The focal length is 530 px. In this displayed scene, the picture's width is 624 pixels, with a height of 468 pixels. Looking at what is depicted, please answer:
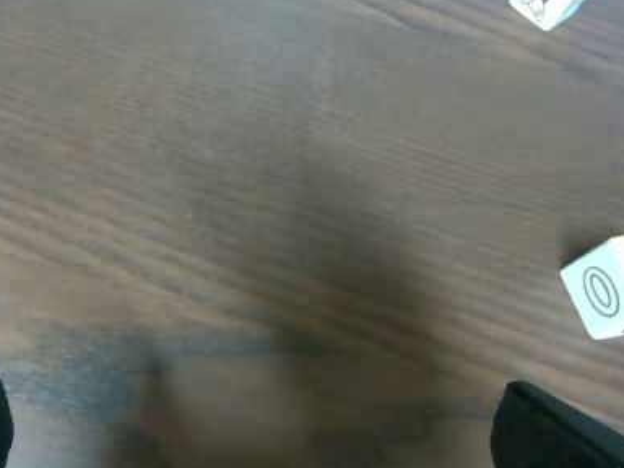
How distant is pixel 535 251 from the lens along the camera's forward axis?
23.5cm

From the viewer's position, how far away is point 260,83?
24.3 cm

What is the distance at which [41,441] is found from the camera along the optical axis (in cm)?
15.6

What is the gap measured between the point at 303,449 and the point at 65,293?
0.319ft

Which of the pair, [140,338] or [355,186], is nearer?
[140,338]

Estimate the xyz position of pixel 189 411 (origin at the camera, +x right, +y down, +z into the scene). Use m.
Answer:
(-0.041, 0.059, 0.171)

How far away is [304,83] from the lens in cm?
25.0

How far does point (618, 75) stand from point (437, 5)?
0.104 meters

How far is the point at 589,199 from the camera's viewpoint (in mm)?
255

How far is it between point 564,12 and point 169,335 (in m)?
0.270

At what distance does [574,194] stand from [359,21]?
0.440 feet

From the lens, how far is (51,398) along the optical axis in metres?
0.162

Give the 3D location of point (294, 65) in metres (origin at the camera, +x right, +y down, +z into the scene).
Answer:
(-0.009, -0.081, 0.253)

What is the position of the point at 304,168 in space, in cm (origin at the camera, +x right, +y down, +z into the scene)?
(-0.4, -2.8, 22.7)

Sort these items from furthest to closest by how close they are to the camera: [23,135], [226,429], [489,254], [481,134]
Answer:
[481,134]
[489,254]
[23,135]
[226,429]

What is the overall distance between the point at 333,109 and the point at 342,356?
0.115 meters

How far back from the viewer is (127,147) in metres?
0.211

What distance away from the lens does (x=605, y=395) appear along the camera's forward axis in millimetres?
210

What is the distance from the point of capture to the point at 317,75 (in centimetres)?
25.4

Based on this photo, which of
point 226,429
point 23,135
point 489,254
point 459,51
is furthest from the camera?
point 459,51

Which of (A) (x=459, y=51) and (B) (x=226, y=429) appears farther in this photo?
(A) (x=459, y=51)

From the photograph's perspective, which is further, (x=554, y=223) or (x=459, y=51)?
(x=459, y=51)

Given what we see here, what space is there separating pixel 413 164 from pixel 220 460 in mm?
147
